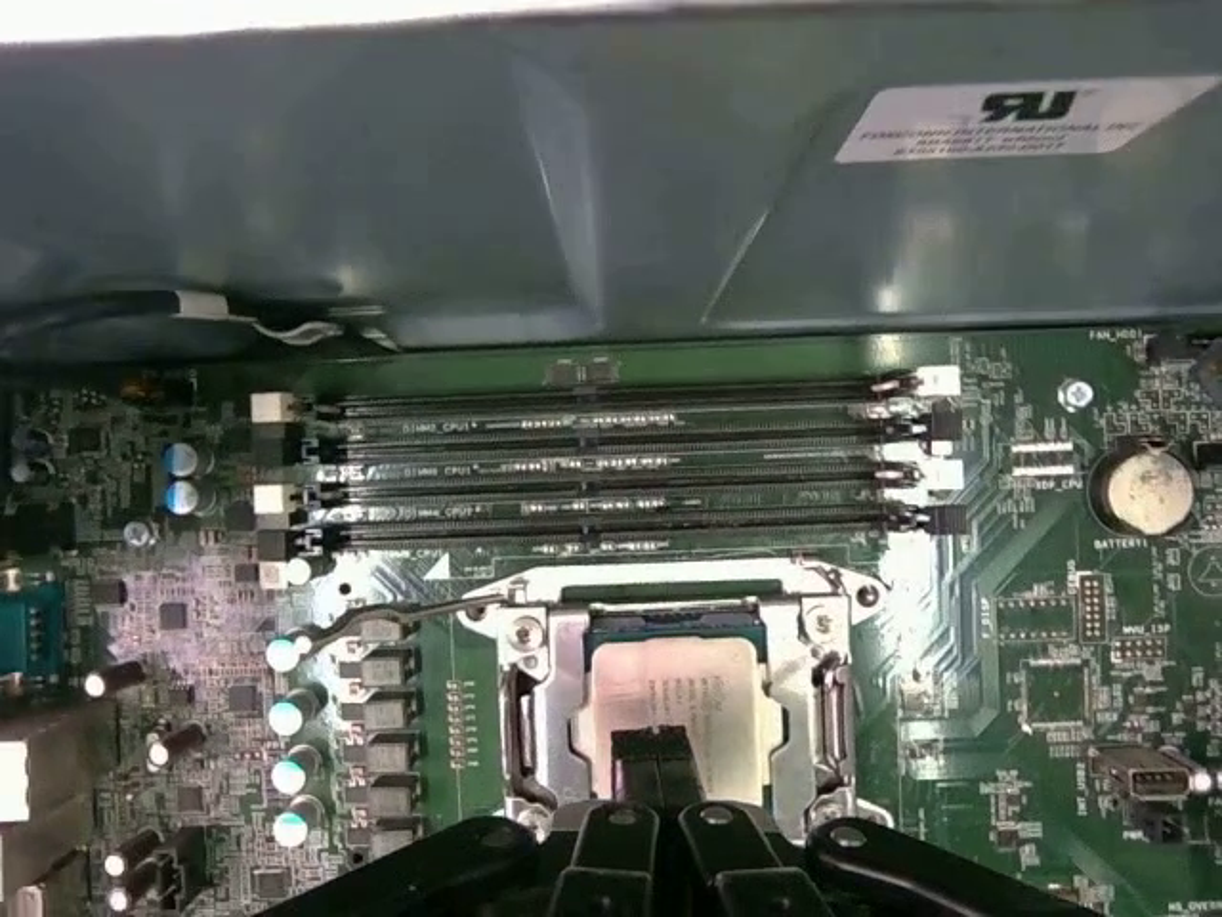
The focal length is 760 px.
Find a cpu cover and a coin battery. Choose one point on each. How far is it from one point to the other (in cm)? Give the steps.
Cpu cover: pixel (535, 705), depth ≈ 17.7 cm
Coin battery: pixel (1142, 490), depth ≈ 17.5 cm
Gap across the image ≈ 15.1 cm
Depth gap = 17.7 - 17.5 = 0.2 cm
Straight-line distance = √(gap across the image² + depth gap²) = √(15.1² + 0.2²) = 15.1 cm
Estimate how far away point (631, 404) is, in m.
0.181
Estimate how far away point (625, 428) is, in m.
0.181
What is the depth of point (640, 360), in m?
0.181
